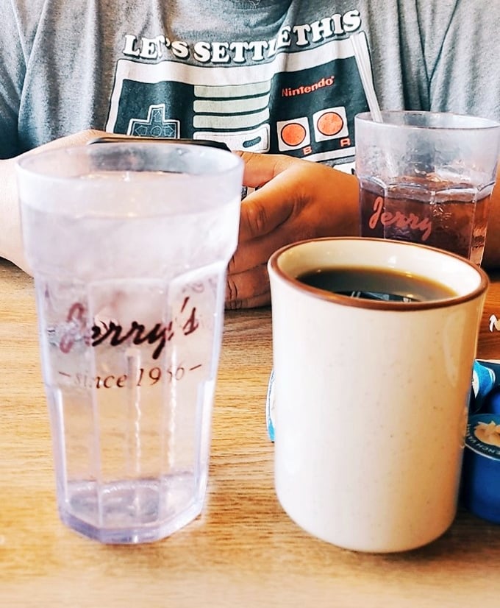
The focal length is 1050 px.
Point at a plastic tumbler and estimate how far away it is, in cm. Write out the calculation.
Pixel: (129, 325)
Edges: (129, 540), (131, 143)
Apparent size = √((131 - 129)² + (540 - 143)²) = 397 px
Actual size ≈ 15.0 cm
Depth = focal length · actual size / apparent size = 1050 · 15.0 / 397 = 39.7 cm
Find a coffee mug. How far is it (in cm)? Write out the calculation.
Pixel: (371, 387)
Edges: (369, 550), (373, 239)
Apparent size = √((373 - 369)² + (550 - 239)²) = 311 px
Actual size ≈ 11.7 cm
Depth = focal length · actual size / apparent size = 1050 · 11.7 / 311 = 39.5 cm
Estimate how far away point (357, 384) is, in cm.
38.2
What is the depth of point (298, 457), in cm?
40.4
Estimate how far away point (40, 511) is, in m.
0.424
